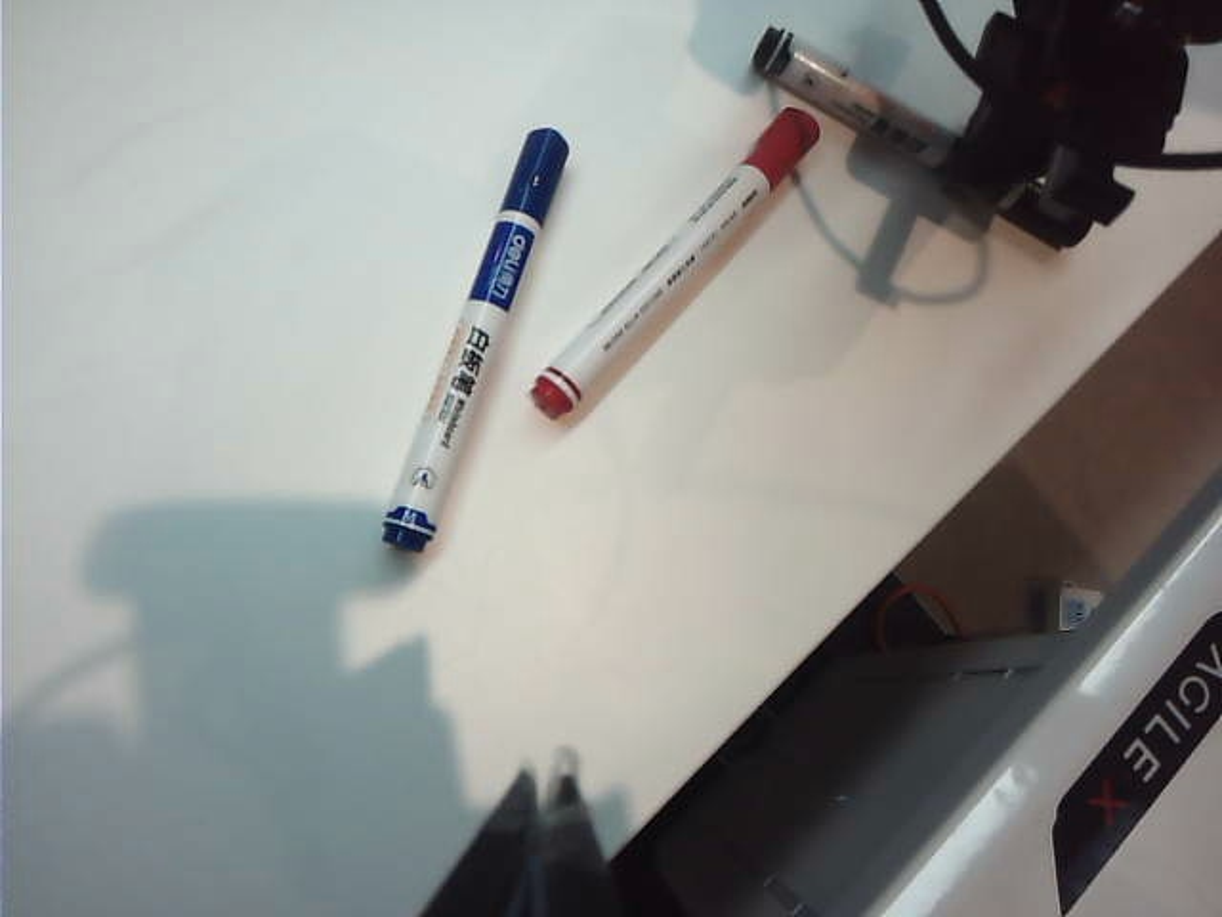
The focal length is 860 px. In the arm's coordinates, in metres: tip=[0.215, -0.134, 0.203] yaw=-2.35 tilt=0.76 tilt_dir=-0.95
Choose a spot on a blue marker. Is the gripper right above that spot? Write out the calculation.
Blue marker: pixel (409, 524)
Spot straight below the gripper: (497, 718)
Gap right in the image ≈ -0.029 m
Gap up in the image ≈ 0.055 m
Image right, in the arm's axes = (cos(yaw), sin(yaw)) = (cos(-2.35), sin(-2.35)) = (-0.703, -0.711)
Image up, in the arm's axes = (-sin(yaw), cos(yaw)) = (0.711, -0.703)
Move = gap right × image right + gap up × image up = -0.029 × (-0.703, -0.711) + 0.055 × (0.711, -0.703) = (0.059, -0.018) m
Target = tip + move = (0.215, -0.134) + (0.059, -0.018) = (0.274, -0.152) m
Distance to move = √(0.059² + (-0.018)²) = 0.062 m
Lined up (within 0.02 m)? 0.062 ≥ 0.02, so no
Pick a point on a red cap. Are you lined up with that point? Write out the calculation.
Red cap: pixel (791, 134)
Spot straight below the gripper: (497, 718)
Gap right in the image ≈ 0.090 m
Gap up in the image ≈ 0.202 m
Image right, in the arm's axes = (cos(yaw), sin(yaw)) = (cos(-2.35), sin(-2.35)) = (-0.703, -0.711)
Image up, in the arm's axes = (-sin(yaw), cos(yaw)) = (0.711, -0.703)
Move = gap right × image right + gap up × image up = 0.090 × (-0.703, -0.711) + 0.202 × (0.711, -0.703) = (0.080, -0.206) m
Target = tip + move = (0.215, -0.134) + (0.080, -0.206) = (0.295, -0.340) m
Distance to move = √(0.080² + (-0.206)²) = 0.221 m
Lined up (within 0.02 m)? 0.221 ≥ 0.02, so no
